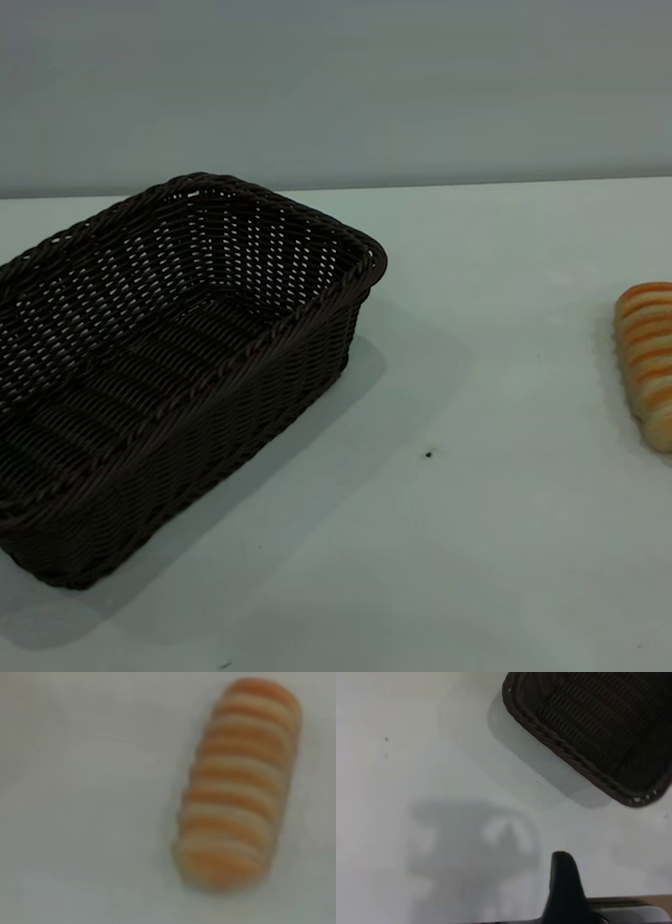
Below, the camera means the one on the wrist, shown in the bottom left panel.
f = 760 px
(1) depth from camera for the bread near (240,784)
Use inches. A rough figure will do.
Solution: About 18 inches.
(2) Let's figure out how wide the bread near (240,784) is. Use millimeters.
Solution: About 63 millimeters, judging by the image.
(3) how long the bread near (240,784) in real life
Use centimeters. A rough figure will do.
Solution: I'd say 14 centimeters.
